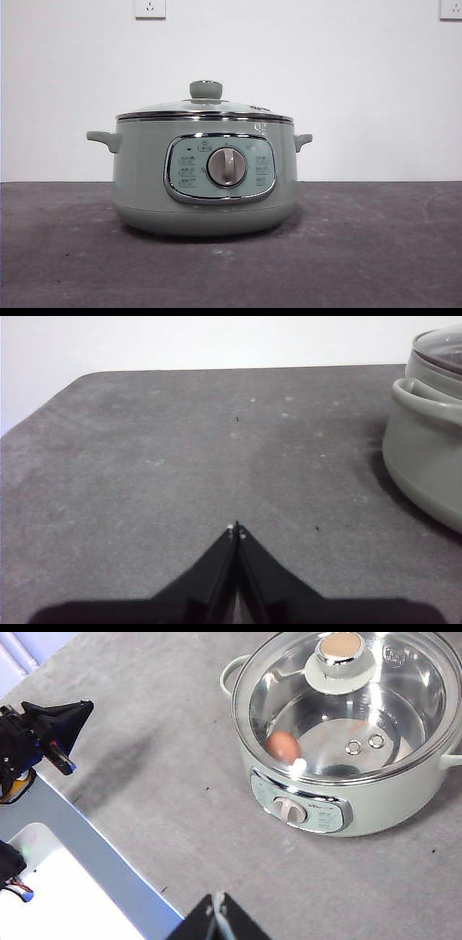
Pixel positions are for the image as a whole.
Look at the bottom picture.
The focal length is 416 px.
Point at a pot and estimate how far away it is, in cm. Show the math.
Position in the image: (395, 811)
Endpoints: (250, 781), (458, 656)
Span in pixels = √((458 - 250)² + (781 - 656)²) = 243 px
True span ≈ 24.8 cm
Distance from the camera = focal length · true span / span in pixels = 416 · 24.8 / 243 = 42.5 cm
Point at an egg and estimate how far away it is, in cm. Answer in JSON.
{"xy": [283, 744], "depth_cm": 52.8}
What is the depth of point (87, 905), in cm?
55.8
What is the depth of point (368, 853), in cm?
50.2
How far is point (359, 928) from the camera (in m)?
0.47
